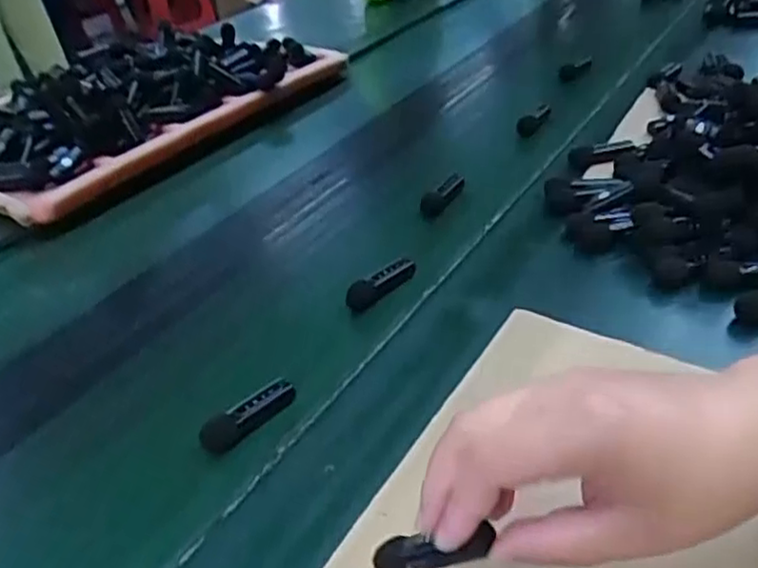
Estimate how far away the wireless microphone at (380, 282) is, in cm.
53.0
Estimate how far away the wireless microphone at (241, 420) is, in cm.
42.4
